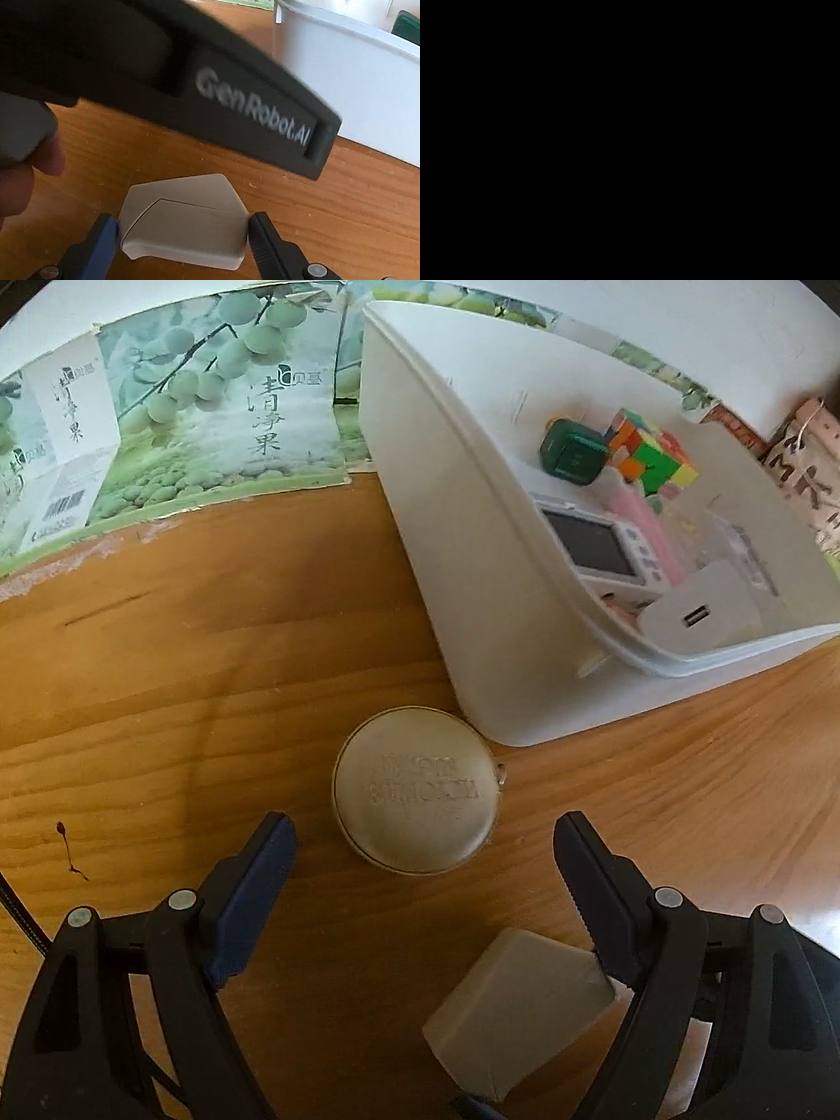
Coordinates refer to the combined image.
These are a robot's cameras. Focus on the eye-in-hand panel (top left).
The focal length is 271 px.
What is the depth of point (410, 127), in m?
0.118
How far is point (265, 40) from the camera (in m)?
0.226
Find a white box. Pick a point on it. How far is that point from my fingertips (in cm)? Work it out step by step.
Where the fingertips would meet: at (186, 222), depth ≈ 12.9 cm
White box: at (184, 224), depth ≈ 11.2 cm
Forward = object depth - fingertip depth = 11.2 - 12.9 = -1.7 cm
Right of the fingertips ≈ -0.1 cm
Down from the fingertips ≈ -0.4 cm
Distance = √(forward² + right² + down²) = √((-1.7)² + (-0.1)² + (-0.4)²) = 1.7 cm
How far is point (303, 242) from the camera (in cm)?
12.9
